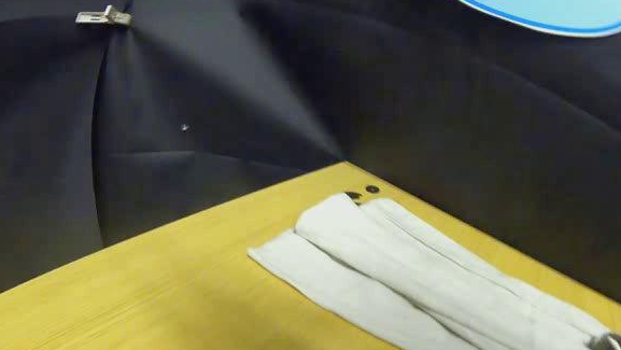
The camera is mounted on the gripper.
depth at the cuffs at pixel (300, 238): 15.2 inches.
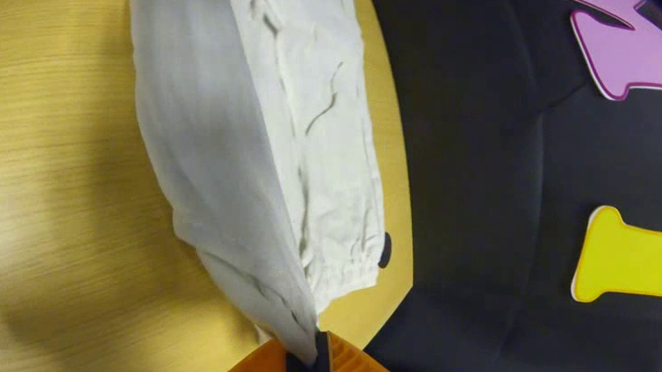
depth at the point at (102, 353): 3.4 inches.
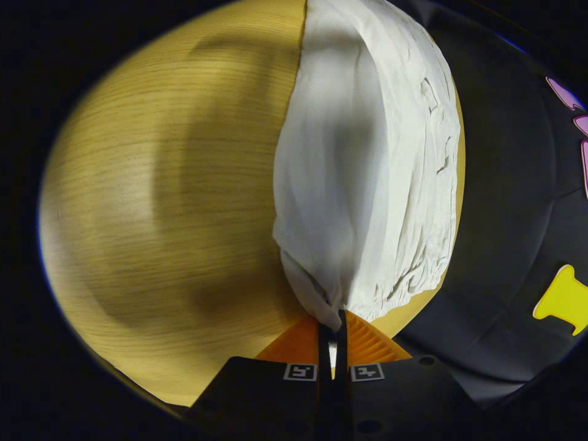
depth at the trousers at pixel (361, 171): 4.3 inches.
